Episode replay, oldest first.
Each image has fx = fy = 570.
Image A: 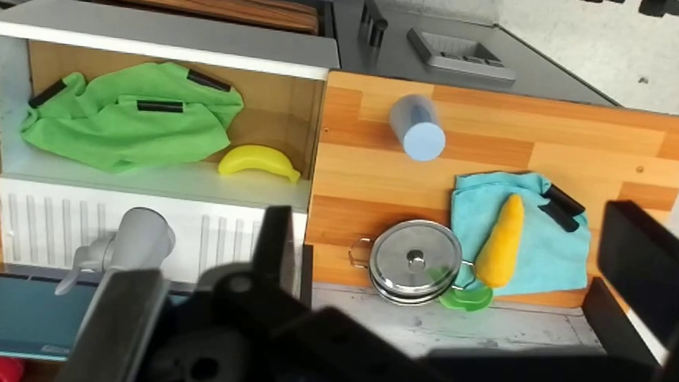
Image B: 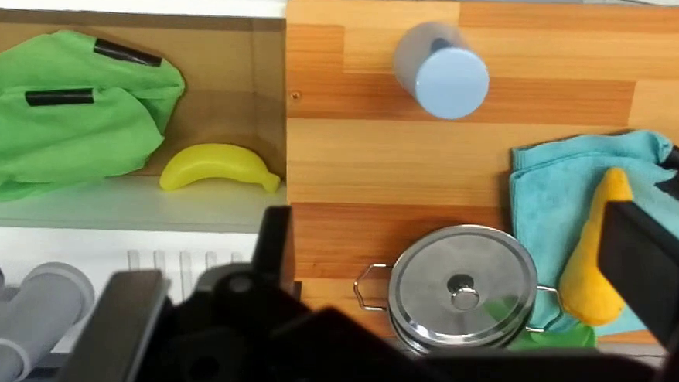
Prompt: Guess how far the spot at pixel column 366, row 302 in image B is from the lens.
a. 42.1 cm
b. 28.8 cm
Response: a

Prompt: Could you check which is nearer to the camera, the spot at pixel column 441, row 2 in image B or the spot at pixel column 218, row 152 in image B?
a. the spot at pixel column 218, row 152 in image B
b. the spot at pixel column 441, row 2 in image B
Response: b

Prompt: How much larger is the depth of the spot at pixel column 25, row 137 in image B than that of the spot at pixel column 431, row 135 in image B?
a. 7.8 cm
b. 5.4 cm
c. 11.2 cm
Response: a

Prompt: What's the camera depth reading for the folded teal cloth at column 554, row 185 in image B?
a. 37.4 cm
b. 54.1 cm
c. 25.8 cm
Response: a

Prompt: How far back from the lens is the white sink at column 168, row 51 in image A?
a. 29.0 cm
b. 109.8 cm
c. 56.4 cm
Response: c

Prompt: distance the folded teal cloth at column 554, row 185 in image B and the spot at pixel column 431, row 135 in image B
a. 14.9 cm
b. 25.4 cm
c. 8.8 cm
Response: c

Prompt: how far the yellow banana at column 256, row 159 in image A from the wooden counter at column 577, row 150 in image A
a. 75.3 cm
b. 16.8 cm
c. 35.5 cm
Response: c

